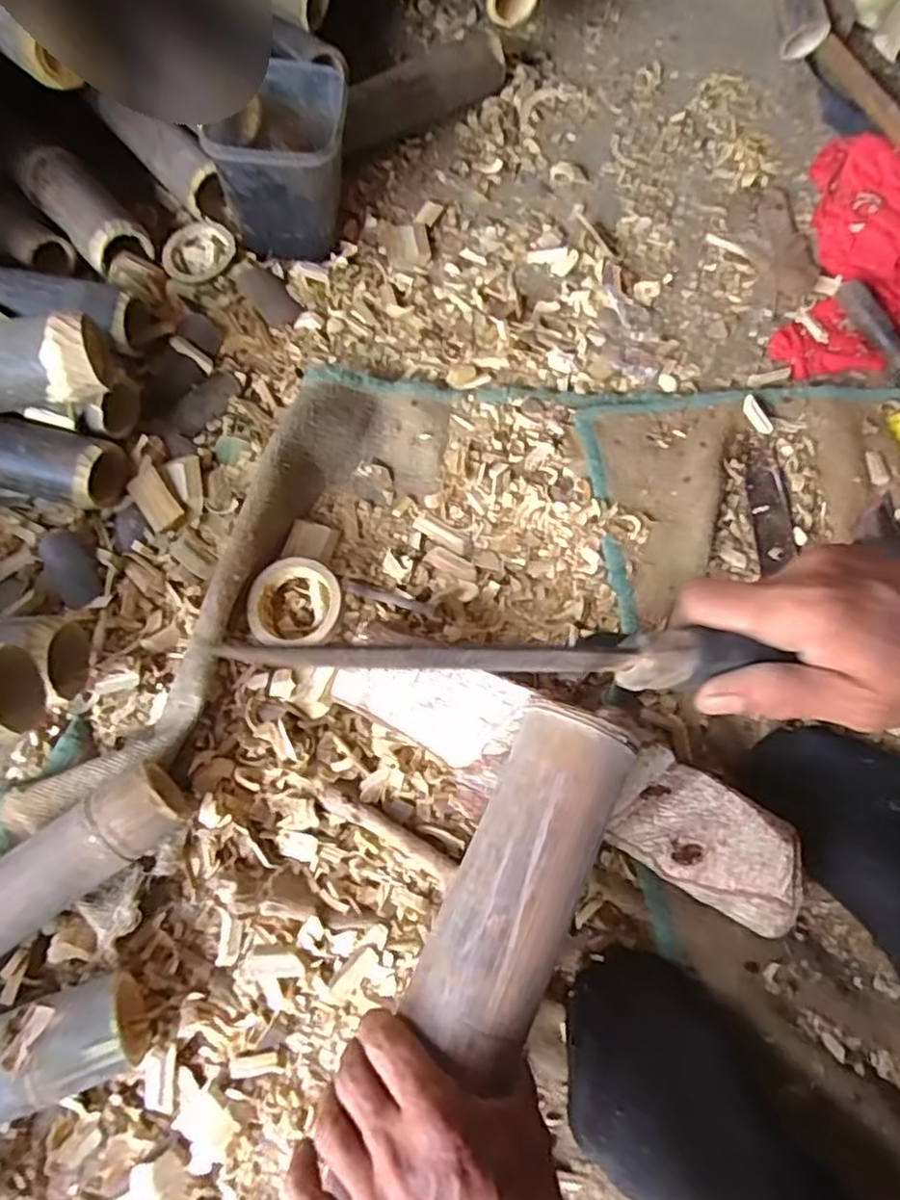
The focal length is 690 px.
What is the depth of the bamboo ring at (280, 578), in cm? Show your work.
Edges: (246, 601), (342, 601)
Physical span ≈ 7.5 cm
Apparent span = 342 - 246 = 96 px
Depth = focal length × physical span / apparent span = 690 × 7.5 / 96 = 53.9 cm
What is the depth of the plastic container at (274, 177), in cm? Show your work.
Edges: (272, 58), (272, 258)
Physical span ≈ 18.7 cm
Apparent span = 258 - 58 = 200 px
Depth = focal length × physical span / apparent span = 690 × 18.7 / 200 = 64.5 cm
